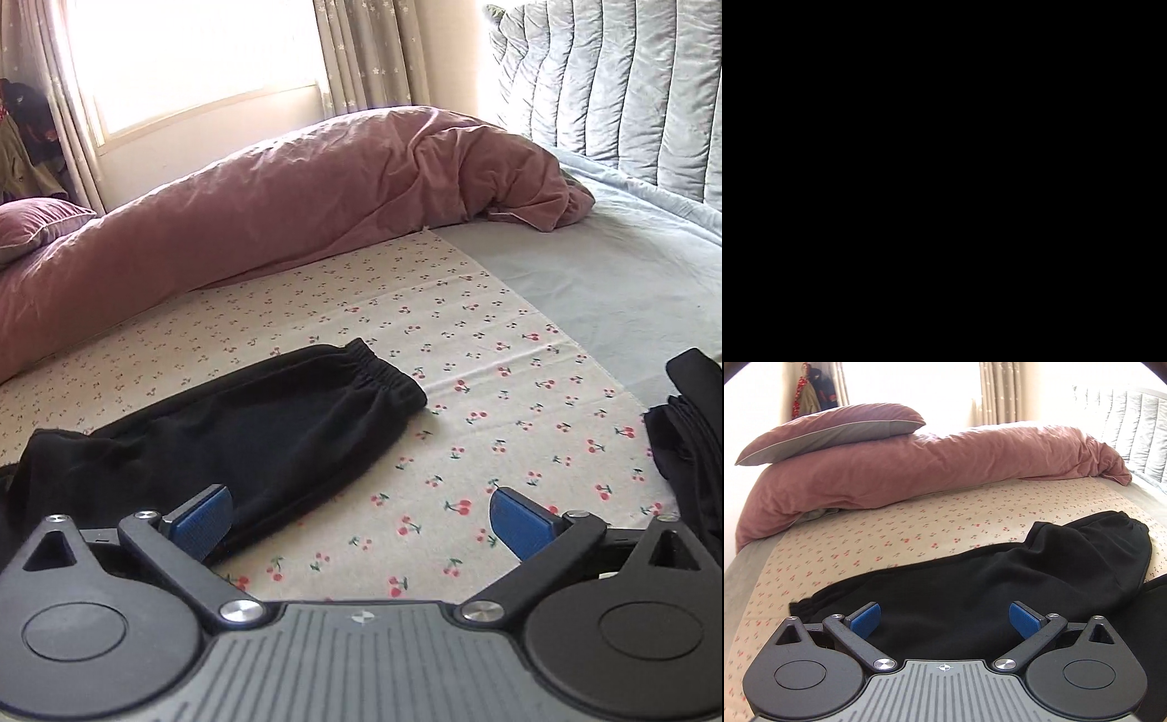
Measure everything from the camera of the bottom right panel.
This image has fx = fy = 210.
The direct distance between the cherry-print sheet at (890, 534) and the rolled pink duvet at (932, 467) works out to 214 mm.
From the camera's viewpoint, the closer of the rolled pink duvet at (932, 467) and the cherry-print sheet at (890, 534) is the cherry-print sheet.
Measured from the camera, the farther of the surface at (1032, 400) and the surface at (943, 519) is the surface at (1032, 400).
